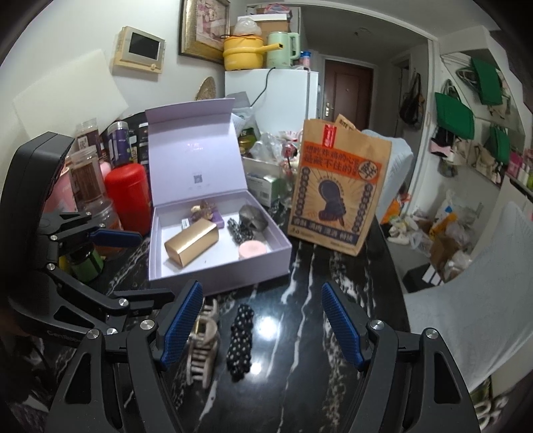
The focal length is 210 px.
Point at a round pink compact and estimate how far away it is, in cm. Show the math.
Pixel: (250, 248)
Edge pixels: (238, 251), (265, 246)
Apparent size = √((265 - 238)² + (251 - 246)²) = 27 px
Physical size ≈ 4.8 cm
Depth = focal length × physical size / apparent size = 210 × 4.8 / 27 = 37.3 cm
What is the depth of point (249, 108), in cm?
61.3
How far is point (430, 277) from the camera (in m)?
1.039
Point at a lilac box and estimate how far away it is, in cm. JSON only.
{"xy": [195, 157], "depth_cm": 44.5}
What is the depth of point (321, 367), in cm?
20.8
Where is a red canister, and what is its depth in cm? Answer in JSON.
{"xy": [126, 182], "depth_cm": 34.0}
